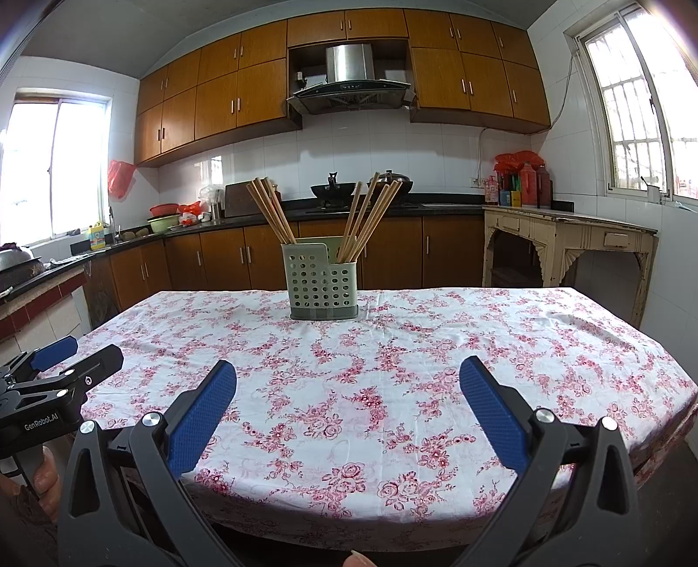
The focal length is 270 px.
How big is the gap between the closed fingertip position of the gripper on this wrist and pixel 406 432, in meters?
0.16

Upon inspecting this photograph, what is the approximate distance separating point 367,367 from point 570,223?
906 mm

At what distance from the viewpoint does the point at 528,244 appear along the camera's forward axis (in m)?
1.48

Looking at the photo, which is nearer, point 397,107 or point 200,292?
point 200,292

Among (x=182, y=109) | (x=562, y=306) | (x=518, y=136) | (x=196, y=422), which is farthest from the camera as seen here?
(x=518, y=136)

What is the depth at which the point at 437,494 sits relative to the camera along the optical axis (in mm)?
157

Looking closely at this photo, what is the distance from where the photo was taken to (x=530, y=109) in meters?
1.36

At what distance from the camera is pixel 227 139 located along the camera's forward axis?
185.0 centimetres

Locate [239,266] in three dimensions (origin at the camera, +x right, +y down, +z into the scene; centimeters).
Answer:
(-74.3, -11.3, 172.5)

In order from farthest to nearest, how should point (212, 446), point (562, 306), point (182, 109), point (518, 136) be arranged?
1. point (518, 136)
2. point (182, 109)
3. point (562, 306)
4. point (212, 446)

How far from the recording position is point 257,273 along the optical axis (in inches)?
68.12

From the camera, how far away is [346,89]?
4.702 ft

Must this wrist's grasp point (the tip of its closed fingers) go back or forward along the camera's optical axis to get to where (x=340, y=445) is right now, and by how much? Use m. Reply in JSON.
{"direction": "forward", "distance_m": 0.090}

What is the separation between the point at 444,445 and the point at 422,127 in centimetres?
221.7

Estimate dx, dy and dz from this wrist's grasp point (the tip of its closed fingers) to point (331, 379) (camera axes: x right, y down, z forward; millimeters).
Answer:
(-22, 83, 192)

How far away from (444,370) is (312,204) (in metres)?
1.97

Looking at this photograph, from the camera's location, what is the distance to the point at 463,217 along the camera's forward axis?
1.50 metres

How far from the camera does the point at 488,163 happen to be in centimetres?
186.2

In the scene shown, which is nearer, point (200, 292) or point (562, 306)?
point (562, 306)

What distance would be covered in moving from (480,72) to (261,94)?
1611 mm

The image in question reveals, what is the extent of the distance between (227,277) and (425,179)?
1674 mm

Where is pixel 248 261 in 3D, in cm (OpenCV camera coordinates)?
(-66.4, -14.9, 170.6)

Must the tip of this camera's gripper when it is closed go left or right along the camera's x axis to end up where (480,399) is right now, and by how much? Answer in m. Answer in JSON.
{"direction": "right", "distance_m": 0.050}

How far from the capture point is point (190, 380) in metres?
0.31

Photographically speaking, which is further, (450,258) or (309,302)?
(450,258)

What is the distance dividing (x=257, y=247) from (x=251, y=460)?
1.61m

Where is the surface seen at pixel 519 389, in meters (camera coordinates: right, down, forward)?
(0.205, 0.127, 0.258)
